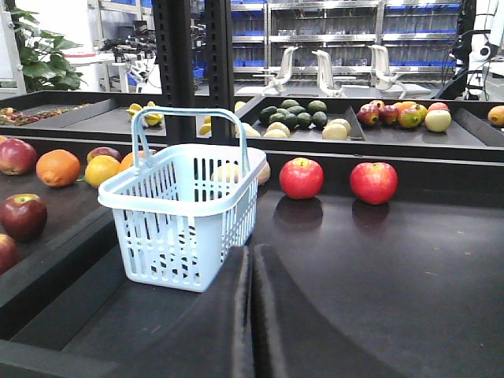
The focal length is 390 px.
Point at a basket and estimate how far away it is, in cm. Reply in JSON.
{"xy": [181, 213], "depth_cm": 48.6}
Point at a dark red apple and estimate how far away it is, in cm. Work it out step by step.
Location: (24, 212)
Opposite edges: (23, 194), (23, 241)
Apparent size = 241 - 194 = 47 px
Physical size: about 8.4 cm
Distance = focal length * physical size / apparent size = 390 * 8.4 / 47 = 69.7 cm
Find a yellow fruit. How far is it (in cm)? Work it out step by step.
Location: (104, 167)
Opposite edges: (87, 183), (112, 158)
Apparent size = sqrt((112 - 87)^2 + (183 - 158)^2) = 35 px
Physical size: about 8.1 cm
Distance = focal length * physical size / apparent size = 390 * 8.1 / 35 = 90.3 cm
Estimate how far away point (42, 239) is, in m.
0.723
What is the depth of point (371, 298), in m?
0.549
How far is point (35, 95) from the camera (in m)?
1.982
